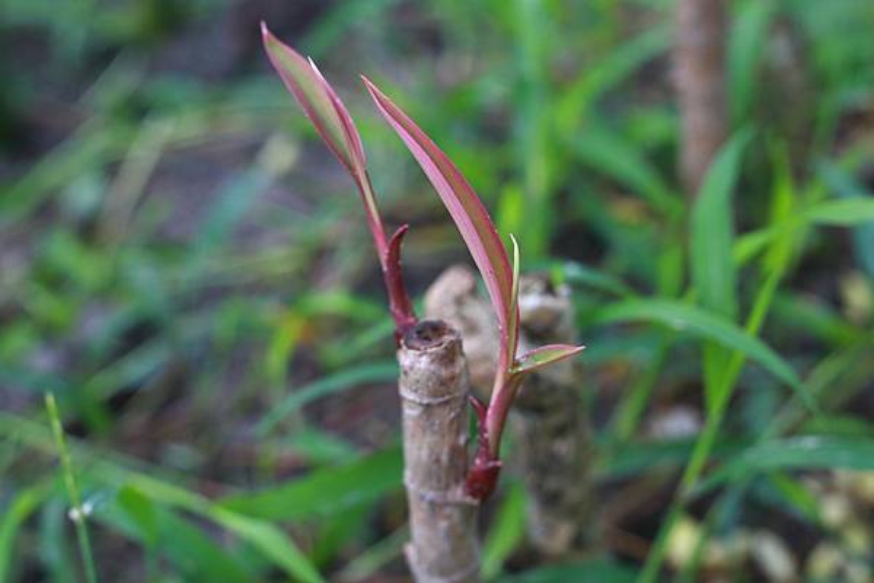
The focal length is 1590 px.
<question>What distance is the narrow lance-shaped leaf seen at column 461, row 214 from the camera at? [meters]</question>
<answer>That's 0.416 m.</answer>
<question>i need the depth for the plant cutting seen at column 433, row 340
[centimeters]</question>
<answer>Maybe 44.6 cm.</answer>
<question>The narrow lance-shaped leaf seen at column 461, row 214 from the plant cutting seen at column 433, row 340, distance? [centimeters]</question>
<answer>I get 4.6 cm.</answer>
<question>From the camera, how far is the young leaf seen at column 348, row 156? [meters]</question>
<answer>Looks like 0.437 m.</answer>
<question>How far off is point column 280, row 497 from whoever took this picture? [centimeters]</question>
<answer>The camera is 57.1 cm from point column 280, row 497.</answer>
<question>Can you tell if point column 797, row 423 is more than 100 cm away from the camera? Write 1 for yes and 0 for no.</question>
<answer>0</answer>
